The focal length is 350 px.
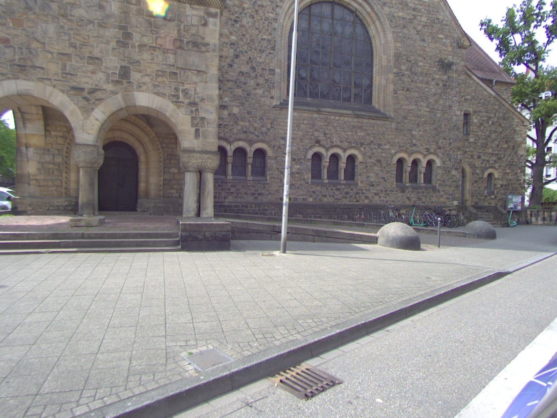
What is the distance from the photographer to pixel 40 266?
6.04m

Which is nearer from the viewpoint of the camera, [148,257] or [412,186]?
[148,257]

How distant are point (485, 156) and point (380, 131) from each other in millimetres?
8780

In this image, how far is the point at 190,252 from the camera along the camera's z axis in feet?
25.8

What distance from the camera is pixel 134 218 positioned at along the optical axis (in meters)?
11.6

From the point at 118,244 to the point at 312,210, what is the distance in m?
12.0

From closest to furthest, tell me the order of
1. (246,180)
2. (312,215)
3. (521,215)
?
(246,180) → (312,215) → (521,215)

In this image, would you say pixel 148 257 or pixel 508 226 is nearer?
pixel 148 257

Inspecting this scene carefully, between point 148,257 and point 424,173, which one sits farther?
point 424,173

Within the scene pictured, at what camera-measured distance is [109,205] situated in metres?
14.9

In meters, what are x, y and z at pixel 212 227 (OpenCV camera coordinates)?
(-1.59, 0.42, 8.35)

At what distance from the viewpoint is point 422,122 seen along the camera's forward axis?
20.8 metres

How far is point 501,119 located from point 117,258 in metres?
25.8

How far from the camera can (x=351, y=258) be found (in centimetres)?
812

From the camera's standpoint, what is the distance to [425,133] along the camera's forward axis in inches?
817

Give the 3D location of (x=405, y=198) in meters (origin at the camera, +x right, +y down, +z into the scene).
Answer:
(7.34, -0.60, 20.79)

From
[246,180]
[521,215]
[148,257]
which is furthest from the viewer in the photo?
[521,215]

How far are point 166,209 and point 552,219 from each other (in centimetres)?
2632

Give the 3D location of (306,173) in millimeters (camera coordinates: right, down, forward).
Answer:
(1454, -1812, 18555)

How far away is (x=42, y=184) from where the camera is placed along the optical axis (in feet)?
43.3

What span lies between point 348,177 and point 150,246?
13.9 metres

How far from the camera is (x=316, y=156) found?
19.2 metres

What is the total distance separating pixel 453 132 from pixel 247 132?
12.7 metres
